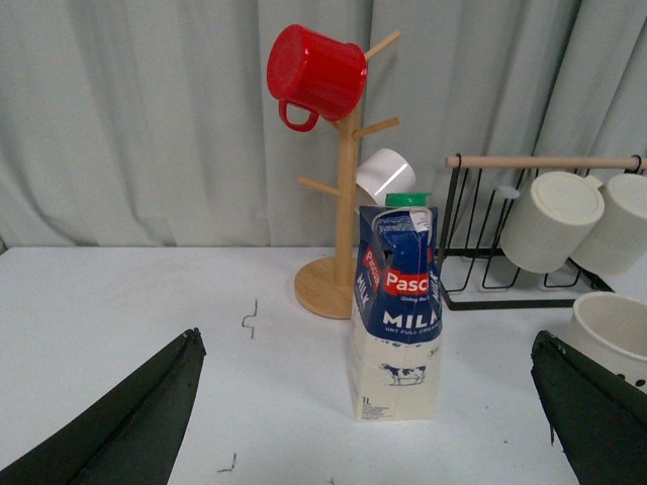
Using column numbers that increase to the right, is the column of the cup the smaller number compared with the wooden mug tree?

no

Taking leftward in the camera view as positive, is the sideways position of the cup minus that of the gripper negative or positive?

negative

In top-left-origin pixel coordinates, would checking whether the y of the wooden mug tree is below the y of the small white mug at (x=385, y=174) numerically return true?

no

